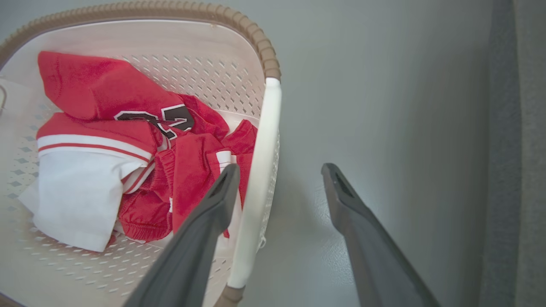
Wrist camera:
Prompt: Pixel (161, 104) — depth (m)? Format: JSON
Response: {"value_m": 0.242}

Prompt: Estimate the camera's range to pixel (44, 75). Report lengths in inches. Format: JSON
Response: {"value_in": 7.3}

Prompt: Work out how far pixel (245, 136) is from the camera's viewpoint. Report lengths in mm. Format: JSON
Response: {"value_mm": 252}

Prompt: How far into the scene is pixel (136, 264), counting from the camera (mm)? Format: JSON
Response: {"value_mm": 211}

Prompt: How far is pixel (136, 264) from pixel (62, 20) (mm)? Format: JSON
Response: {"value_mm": 239}

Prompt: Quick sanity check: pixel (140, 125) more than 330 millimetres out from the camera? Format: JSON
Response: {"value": false}

